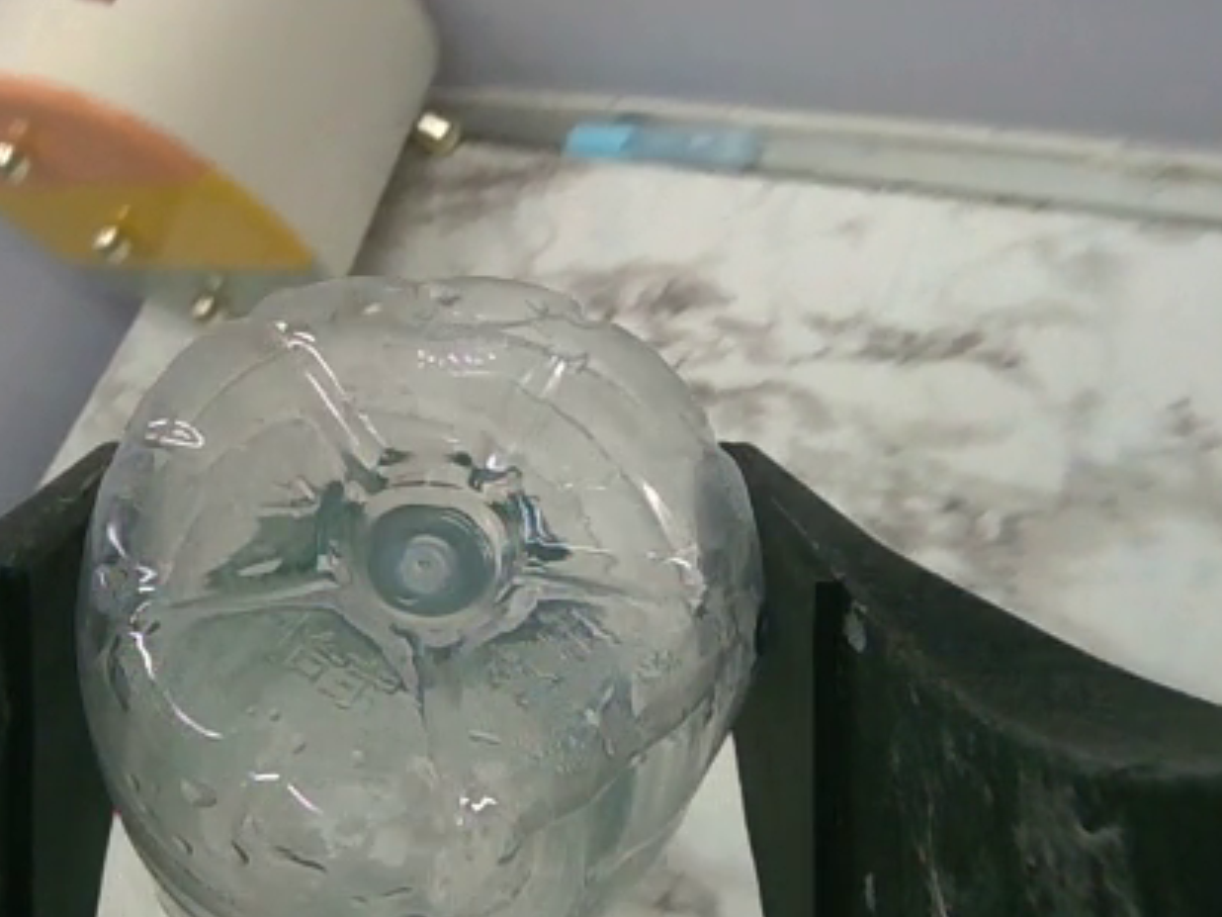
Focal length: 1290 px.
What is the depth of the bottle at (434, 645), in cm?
11.6
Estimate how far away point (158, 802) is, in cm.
11.0
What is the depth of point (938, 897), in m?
0.076
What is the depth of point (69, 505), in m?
0.119
